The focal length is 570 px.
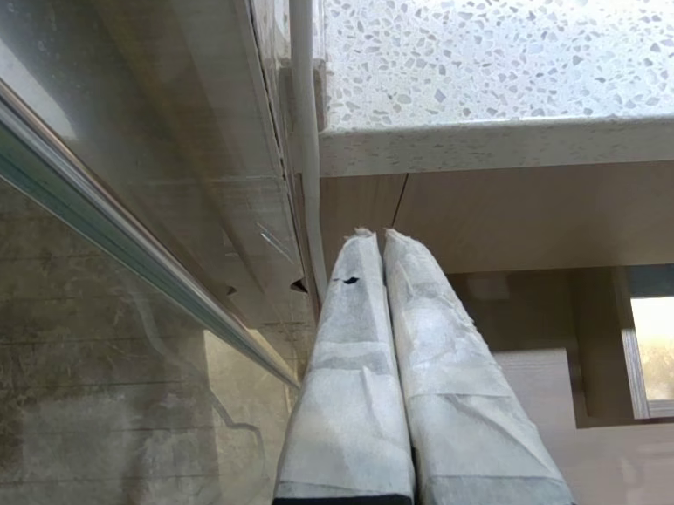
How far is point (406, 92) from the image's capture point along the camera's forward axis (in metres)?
0.22

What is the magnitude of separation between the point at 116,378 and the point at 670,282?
2.828ft

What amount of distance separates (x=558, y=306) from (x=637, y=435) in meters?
0.19

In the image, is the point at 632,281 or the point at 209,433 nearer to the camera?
the point at 632,281

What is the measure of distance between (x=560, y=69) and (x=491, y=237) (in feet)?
0.65

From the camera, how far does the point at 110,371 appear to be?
3.042 ft

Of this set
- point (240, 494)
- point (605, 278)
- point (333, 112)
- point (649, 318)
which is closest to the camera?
point (333, 112)

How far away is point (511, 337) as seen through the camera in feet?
2.40

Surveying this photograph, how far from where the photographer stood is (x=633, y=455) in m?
0.70

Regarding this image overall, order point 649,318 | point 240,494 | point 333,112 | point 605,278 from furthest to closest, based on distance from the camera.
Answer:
point 240,494 > point 649,318 > point 605,278 > point 333,112

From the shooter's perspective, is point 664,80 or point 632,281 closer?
point 664,80

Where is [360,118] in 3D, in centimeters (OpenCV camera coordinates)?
(0.8, -5.0, 21.5)

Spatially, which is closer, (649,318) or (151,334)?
(649,318)

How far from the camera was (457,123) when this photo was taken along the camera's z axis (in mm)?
216

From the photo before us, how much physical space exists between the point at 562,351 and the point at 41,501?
81.9 cm

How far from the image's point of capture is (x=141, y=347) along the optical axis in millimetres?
940

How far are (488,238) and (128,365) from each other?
719 mm

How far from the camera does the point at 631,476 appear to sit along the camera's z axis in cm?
69.2

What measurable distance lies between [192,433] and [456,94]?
821 millimetres

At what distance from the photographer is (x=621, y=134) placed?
0.739ft

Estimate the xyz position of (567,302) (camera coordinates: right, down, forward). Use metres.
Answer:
(0.303, 0.068, 0.743)

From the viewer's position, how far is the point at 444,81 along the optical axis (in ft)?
0.72

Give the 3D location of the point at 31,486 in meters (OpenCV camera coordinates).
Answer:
(-0.489, 0.376, 0.873)
